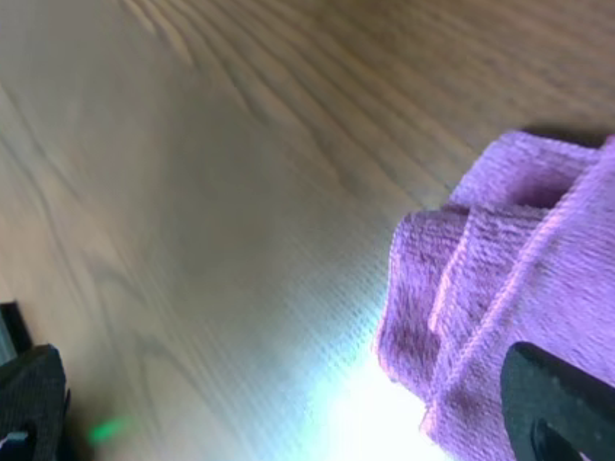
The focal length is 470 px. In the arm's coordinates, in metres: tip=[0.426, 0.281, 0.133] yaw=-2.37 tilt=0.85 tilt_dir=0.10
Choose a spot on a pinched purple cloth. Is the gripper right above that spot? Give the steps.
Pinched purple cloth: at (576, 258)
Where the gripper would land: (457, 318)
Gap right in the image ≈ 0.037 m
Gap up in the image ≈ 0.022 m
Image right, in the arm's axes = (cos(yaw), sin(yaw)) = (cos(-2.37), sin(-2.37)) = (-0.717, -0.697)
Image up, in the arm's axes = (-sin(yaw), cos(yaw)) = (0.697, -0.717)
Move = gap right × image right + gap up × image up = 0.037 × (-0.717, -0.697) + 0.022 × (0.697, -0.717) = (-0.011, -0.042) m
Goal = tip + move = (0.426, 0.281) + (-0.011, -0.042) = (0.415, 0.239) m
Length of the move = √((-0.011)² + (-0.042)²) = 0.043 m
Lined up (within 0.02 m)? 0.043 ≥ 0.02, so no
